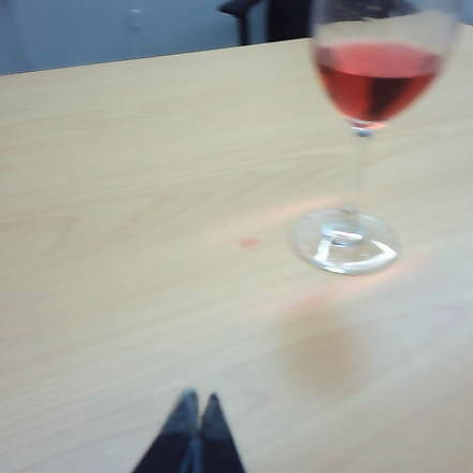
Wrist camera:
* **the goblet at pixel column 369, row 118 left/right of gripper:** right
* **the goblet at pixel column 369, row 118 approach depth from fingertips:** 20.3 cm
